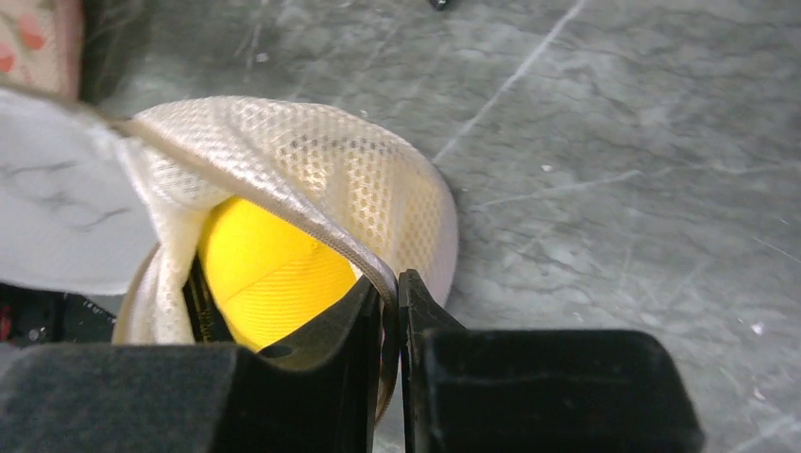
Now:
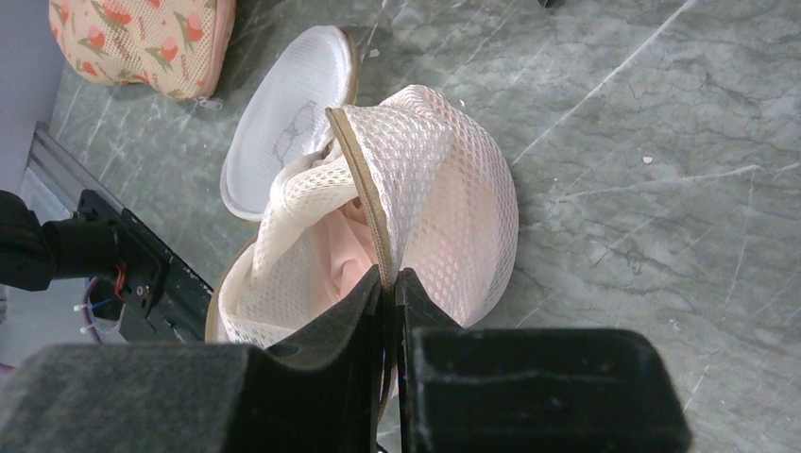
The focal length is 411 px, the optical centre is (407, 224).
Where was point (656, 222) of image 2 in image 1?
[557, 226]
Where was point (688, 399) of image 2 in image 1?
hidden
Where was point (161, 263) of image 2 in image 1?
[55, 301]
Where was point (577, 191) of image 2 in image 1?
[486, 200]
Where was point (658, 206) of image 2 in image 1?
[559, 211]
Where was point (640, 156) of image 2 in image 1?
[540, 164]
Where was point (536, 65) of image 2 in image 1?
[435, 73]
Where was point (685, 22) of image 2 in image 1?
[571, 31]
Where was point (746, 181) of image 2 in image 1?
[630, 185]
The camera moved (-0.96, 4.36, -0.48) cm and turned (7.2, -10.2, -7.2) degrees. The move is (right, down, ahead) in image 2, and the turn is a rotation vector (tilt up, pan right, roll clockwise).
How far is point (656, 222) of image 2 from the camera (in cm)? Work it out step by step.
In image 1: (557, 226)
Lens distortion: small
With the camera's turn undone = (557, 226) rotated by (-7.2, 10.2, 7.2) degrees = (644, 306)
Shift in y = 306 − 222 = 84 px
Pixels from centre = 306 − 224 = 82 px
Depth = (focal length × move down − pixels from centre × move ahead) / shift = (411 × 4.36 − 82 × (-0.48)) / 84 = (1791.96 − (-39.36)) / 84 = 1831.32 / 84 = 21.8 cm
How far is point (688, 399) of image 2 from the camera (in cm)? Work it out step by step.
In image 1: hidden, so can't triangulate
Depth by eye ≈ 20.7 cm
